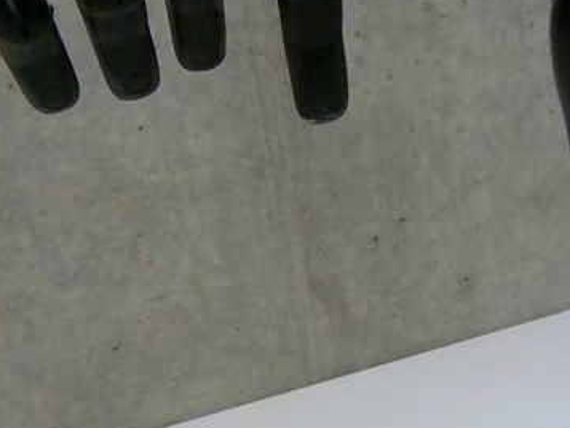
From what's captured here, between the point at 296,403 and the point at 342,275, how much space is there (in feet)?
0.50

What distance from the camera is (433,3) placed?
28.42 inches

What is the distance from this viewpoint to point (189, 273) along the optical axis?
2.200 ft

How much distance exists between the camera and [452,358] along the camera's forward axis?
2.366 feet

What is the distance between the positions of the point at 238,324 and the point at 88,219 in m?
0.19

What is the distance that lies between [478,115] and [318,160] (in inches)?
8.21

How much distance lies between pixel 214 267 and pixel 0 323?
218mm

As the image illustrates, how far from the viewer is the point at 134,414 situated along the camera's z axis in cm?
66.5

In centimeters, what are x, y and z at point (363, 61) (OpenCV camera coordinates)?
(8.7, -16.7, 70.5)

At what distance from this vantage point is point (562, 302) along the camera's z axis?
2.652 ft

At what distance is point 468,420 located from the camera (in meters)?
0.57

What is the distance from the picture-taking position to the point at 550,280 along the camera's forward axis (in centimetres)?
80.0

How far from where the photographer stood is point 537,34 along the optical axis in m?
0.76

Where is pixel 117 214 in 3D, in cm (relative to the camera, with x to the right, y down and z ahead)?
(-16.9, 0.2, 64.6)

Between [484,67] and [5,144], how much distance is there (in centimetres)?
52.9

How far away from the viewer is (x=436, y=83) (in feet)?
2.40

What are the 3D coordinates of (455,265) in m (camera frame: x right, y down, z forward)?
(0.210, 0.064, 0.759)

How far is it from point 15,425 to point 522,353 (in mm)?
556
